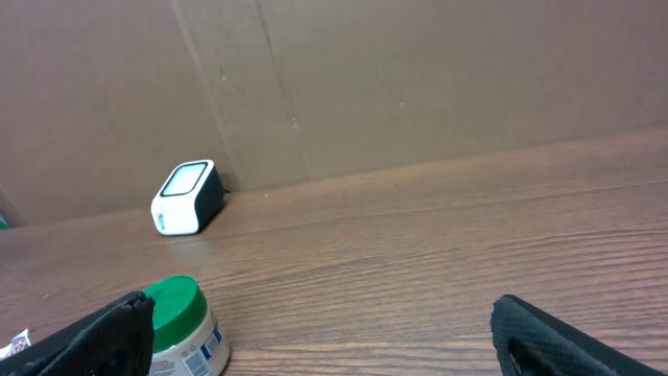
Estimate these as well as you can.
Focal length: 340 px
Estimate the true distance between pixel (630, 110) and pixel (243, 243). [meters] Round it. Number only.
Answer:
0.63
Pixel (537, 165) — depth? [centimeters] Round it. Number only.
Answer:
51
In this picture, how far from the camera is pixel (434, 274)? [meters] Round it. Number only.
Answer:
0.36
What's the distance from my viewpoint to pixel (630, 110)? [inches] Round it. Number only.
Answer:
21
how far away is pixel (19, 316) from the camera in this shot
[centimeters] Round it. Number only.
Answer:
47
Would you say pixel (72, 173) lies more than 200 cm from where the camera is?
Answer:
No
